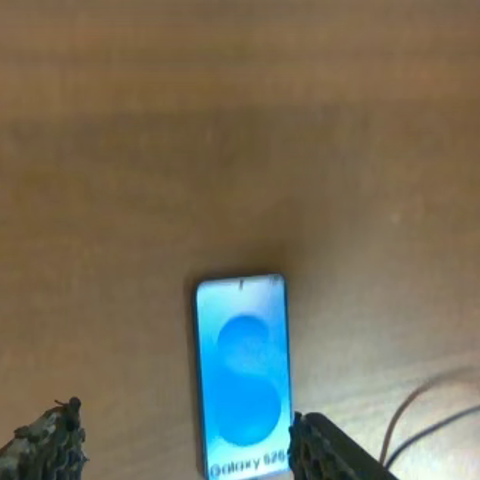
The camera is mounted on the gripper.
Determine the left-right offset of the phone at (240, 309) from the fingertips.
Options: 1.3in to the left | 1.3in to the right
=> 1.3in to the right
From the fingertips, how far forward (along the gripper axis) is the phone at (240, 309)?
Options: 20.3in | 9.4in
=> 9.4in
